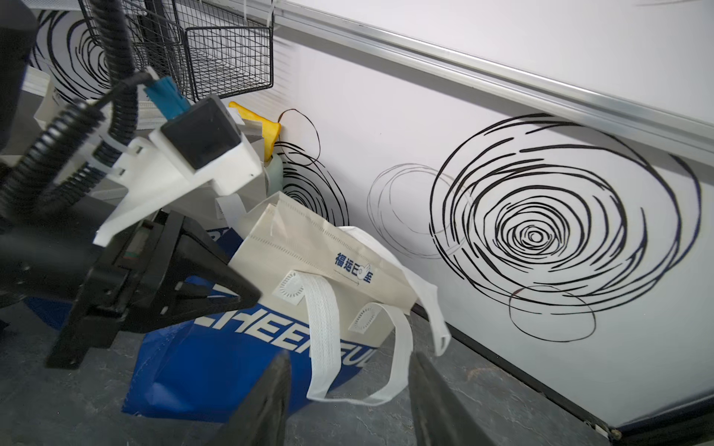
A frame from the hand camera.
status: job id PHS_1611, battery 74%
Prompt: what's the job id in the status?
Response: PHS_1611

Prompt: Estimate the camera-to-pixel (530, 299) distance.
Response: Depth: 441mm.

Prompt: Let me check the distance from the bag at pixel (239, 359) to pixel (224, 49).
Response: approx 517mm

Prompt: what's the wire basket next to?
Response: The wire basket is next to the white wall, up near the metal rail.

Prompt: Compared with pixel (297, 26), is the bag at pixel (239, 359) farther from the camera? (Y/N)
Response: N

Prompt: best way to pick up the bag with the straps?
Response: Hook or pinch the white straps together and lift slowly so it doesn't tip.

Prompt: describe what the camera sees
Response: A black robot gripper is next to a blue and beige bag with white straps on a dark grey floor, near a white wall with black swirl drawings.

